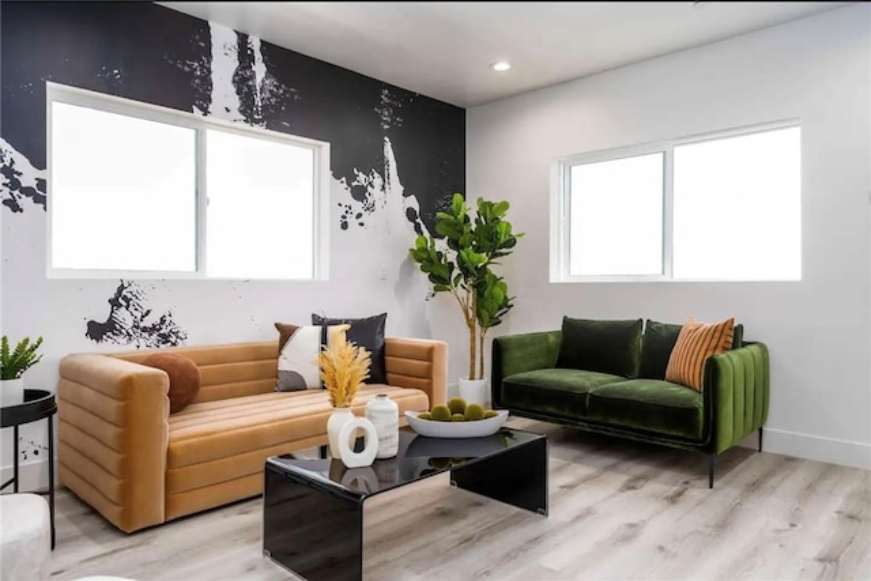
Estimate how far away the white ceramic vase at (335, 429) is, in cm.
206.4
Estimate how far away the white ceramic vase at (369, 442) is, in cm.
199.3
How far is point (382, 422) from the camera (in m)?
2.090
